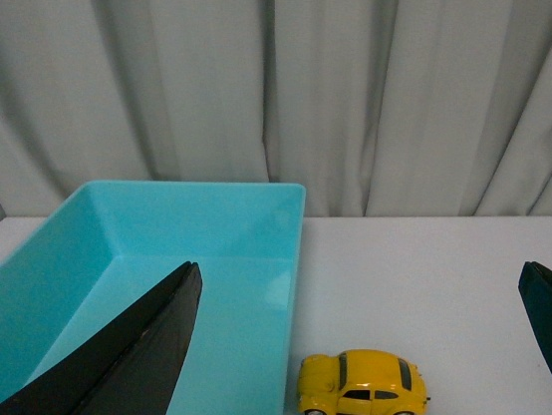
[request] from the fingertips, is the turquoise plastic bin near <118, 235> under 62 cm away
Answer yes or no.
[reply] Yes.
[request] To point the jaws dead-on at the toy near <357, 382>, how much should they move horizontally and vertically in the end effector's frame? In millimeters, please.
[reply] Aligning the claw with the toy near <357, 382> in the gripper's frame takes 20 mm to the right and 206 mm down.
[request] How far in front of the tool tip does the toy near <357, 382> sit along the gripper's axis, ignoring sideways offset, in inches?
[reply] Something like 4.0 in.
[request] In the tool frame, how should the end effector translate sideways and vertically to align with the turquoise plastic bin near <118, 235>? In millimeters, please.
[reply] Go 241 mm to the left and 215 mm down.
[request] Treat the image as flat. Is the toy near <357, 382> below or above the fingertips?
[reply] The toy near <357, 382> appears below the fingertips in the image.
